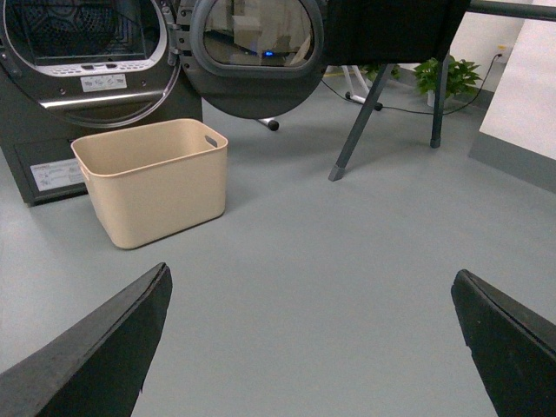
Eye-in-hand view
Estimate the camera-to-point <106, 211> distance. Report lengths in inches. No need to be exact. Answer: Approx. 34 inches
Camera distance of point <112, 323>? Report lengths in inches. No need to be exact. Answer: Approx. 3 inches
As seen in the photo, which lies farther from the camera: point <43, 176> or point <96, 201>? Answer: Point <43, 176>
